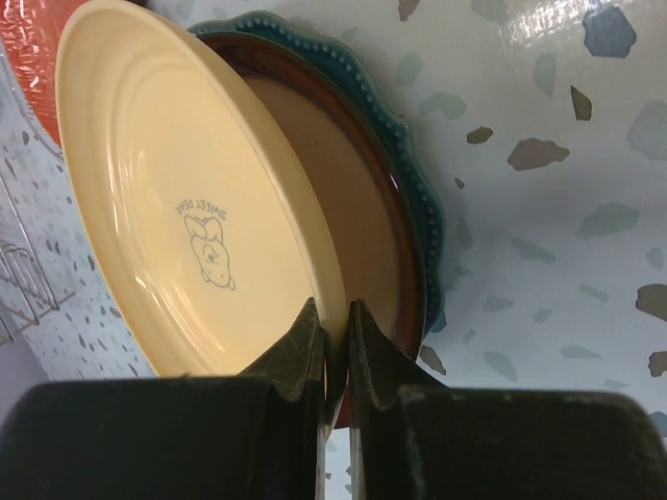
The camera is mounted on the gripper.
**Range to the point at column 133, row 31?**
14.5 cm

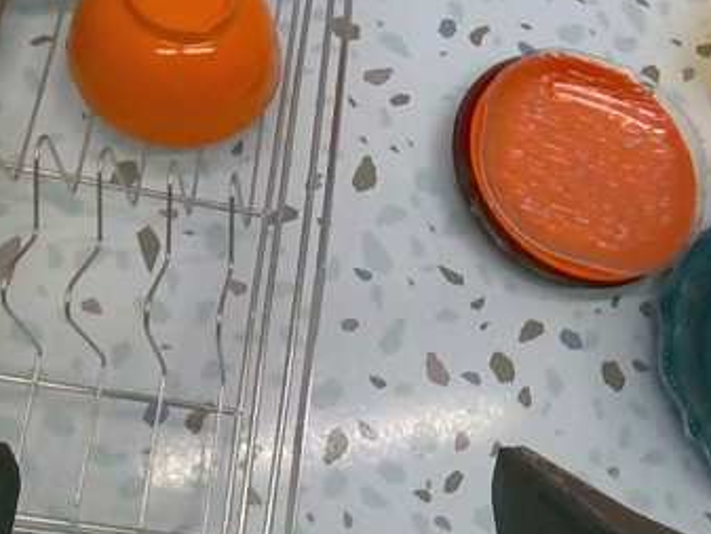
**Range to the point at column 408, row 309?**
47.3 cm

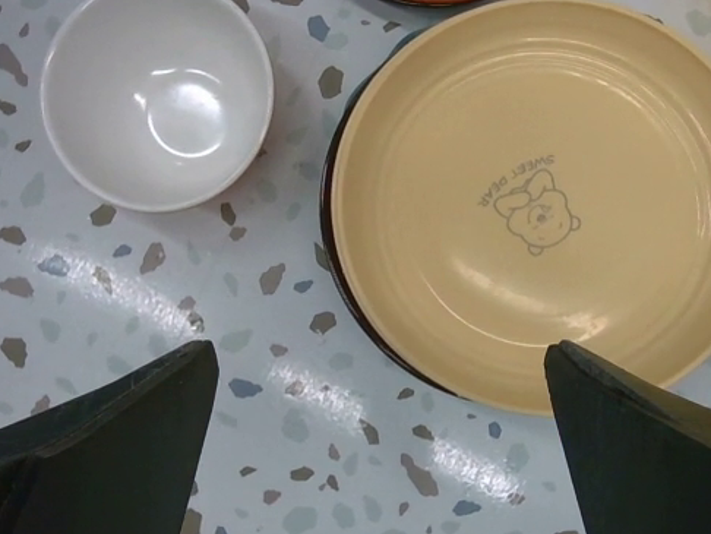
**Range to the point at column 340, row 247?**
27.0 cm

